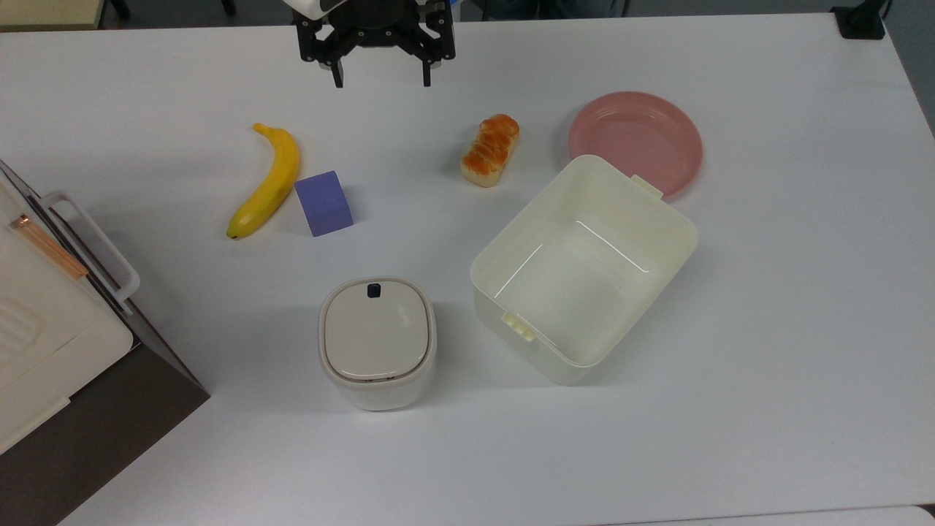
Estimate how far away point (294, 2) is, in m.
0.492
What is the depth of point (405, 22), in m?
0.602
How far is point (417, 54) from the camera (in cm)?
64.2
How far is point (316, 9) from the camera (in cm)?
49.6
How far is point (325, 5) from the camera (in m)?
0.500
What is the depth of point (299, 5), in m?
0.491
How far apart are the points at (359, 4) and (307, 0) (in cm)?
7.0
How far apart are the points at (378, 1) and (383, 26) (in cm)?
3.0
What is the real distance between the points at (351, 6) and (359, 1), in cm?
1.1
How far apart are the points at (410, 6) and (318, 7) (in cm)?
11.1
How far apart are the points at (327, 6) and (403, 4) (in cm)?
8.7
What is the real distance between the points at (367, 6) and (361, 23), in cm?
2.2
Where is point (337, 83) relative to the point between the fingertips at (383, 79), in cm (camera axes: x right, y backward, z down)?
-4.6, 1.3, 0.8
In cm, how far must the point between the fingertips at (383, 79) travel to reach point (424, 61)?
6.5
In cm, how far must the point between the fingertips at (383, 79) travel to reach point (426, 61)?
6.5
